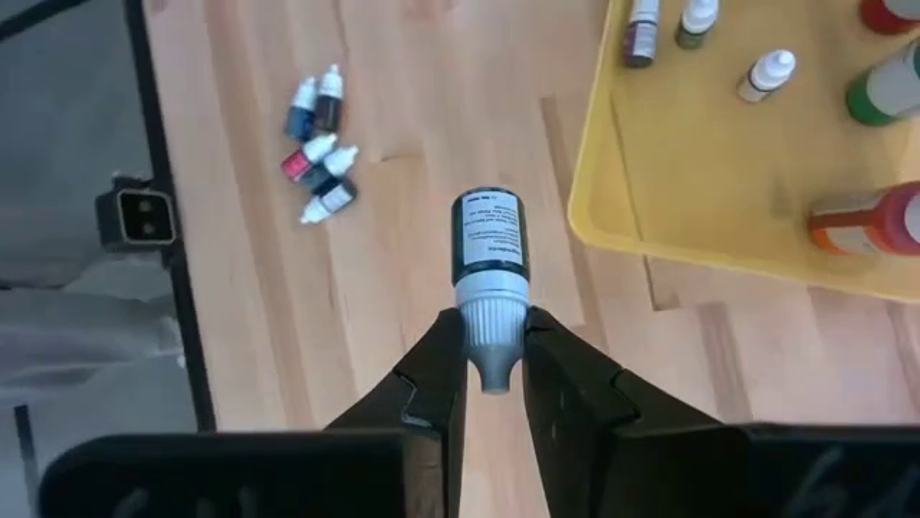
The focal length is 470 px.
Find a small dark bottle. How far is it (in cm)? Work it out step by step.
Position in the image: (327, 121)
Edges: (325, 132), (334, 65)
Span in pixels = sqrt((334 - 325)**2 + (132 - 65)**2) = 68 px
Physical span ~ 5.1 cm
Distance from the camera = focal length * physical span / span in pixels = 470 * 5.1 / 68 = 35.2 cm
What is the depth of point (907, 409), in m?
0.263
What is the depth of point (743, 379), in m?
0.286
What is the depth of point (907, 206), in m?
0.194
